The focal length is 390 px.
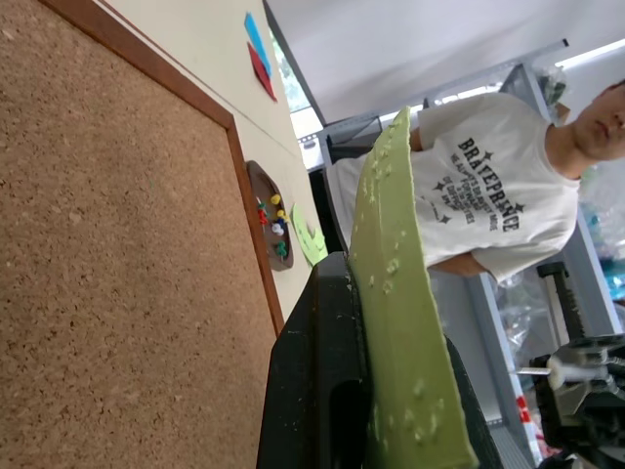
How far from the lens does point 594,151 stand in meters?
0.830

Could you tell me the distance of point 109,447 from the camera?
0.121 metres

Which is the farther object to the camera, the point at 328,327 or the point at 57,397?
the point at 57,397

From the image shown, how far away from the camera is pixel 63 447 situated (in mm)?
107

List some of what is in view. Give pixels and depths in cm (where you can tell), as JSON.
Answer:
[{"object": "person", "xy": [488, 195], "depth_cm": 90.4}, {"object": "white pushpin", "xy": [550, 371]}, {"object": "small shallow dark reddish-brown tray", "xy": [267, 207], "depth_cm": 35.3}]

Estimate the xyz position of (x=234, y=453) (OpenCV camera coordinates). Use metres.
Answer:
(-0.039, 0.108, 0.189)

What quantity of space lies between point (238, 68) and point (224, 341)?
0.982ft

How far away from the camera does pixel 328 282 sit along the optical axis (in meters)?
0.075

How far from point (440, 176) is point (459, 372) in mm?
917

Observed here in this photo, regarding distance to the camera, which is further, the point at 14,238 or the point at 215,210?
the point at 215,210

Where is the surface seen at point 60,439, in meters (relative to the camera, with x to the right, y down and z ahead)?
(-0.071, 0.057, 0.107)

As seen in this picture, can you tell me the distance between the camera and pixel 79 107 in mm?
145

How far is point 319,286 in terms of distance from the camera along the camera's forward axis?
74mm

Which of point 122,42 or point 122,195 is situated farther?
point 122,42

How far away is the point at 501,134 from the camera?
0.904 m

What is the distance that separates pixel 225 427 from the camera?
7.35 inches

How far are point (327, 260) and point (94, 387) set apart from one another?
0.093 metres

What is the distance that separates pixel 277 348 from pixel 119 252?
106 millimetres
